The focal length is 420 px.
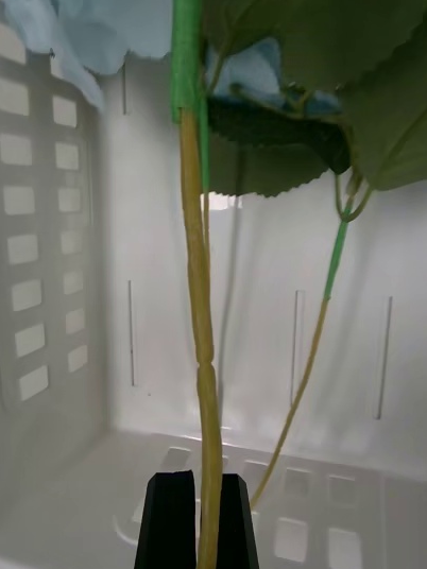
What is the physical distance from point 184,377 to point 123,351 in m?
0.045

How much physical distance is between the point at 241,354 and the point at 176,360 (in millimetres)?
44

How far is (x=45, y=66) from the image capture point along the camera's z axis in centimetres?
21.8

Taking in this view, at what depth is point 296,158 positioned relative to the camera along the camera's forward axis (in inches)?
9.03

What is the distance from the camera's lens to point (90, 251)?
267 millimetres

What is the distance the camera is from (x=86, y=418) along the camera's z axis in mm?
276

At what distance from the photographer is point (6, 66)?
7.68 inches

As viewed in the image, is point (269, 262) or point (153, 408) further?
point (153, 408)

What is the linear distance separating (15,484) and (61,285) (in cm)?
11.2

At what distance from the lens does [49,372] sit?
0.790ft

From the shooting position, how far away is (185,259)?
263 millimetres

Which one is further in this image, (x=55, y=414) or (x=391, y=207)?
(x=55, y=414)

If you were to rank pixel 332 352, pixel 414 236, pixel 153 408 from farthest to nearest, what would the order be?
pixel 153 408 > pixel 332 352 > pixel 414 236

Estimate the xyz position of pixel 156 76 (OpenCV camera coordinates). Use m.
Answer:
(-0.033, -0.123, 0.241)

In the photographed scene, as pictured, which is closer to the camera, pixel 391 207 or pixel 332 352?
pixel 391 207

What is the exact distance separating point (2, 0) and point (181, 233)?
14.7 centimetres

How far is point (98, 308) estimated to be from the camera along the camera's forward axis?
27.8 centimetres

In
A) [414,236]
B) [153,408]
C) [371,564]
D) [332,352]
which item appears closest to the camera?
[371,564]

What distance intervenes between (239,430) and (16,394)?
138 millimetres

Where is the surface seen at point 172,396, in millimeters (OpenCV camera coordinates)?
(-28, 75, 280)

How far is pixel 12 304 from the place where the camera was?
8.33 inches

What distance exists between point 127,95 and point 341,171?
0.452ft

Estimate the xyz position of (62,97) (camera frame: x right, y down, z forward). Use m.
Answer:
(-0.086, -0.107, 0.232)
